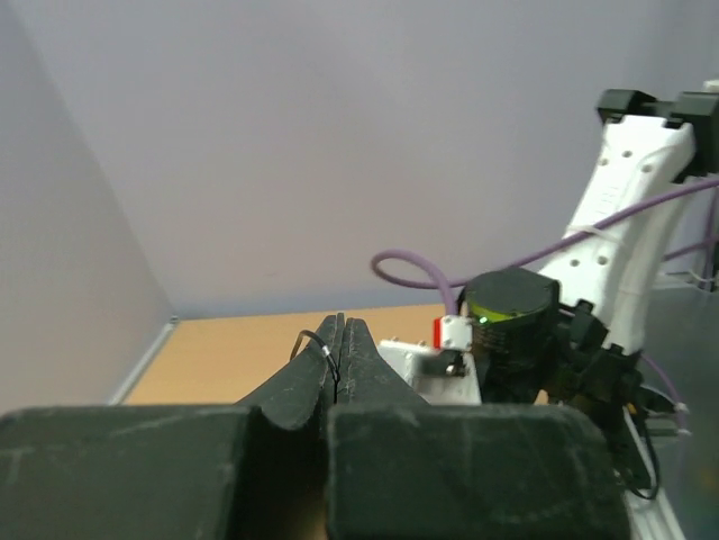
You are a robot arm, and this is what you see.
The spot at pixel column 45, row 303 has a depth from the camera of 26 in.
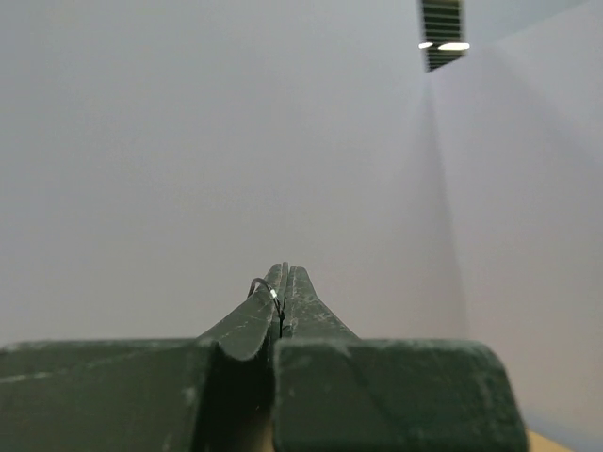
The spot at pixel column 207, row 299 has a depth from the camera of 27 in.
